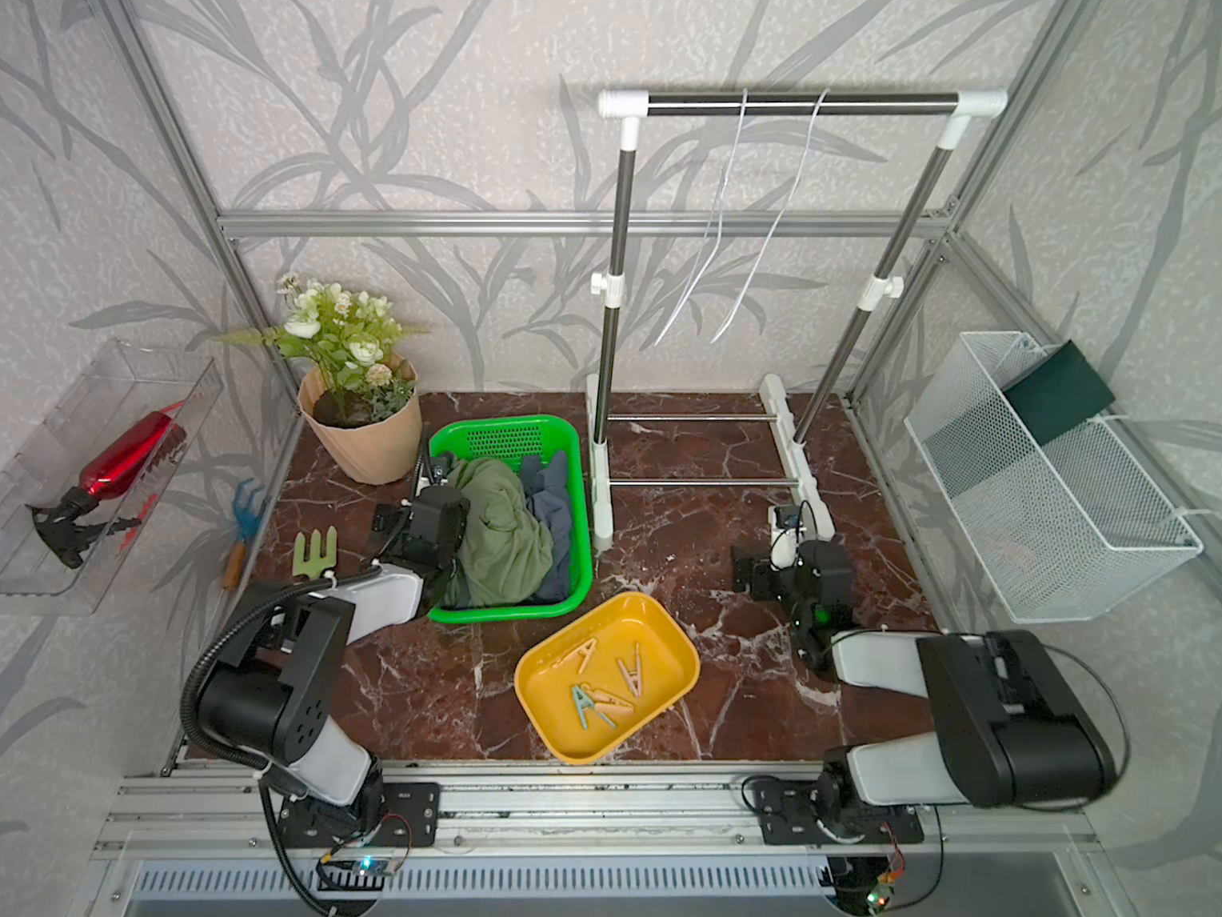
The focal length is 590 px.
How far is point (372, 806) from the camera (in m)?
0.668
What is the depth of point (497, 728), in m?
0.824
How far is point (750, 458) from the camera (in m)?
1.129
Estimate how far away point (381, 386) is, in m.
1.007
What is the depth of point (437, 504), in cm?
73.0
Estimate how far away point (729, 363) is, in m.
1.228
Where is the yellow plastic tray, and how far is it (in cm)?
(609, 667), 86.4 cm
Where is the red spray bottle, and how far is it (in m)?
(137, 450), 0.686 m
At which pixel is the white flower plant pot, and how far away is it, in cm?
(357, 376), 96.8 cm
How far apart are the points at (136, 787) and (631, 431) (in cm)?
94.4
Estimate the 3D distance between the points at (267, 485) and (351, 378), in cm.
33.8
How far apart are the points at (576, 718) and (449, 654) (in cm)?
21.2
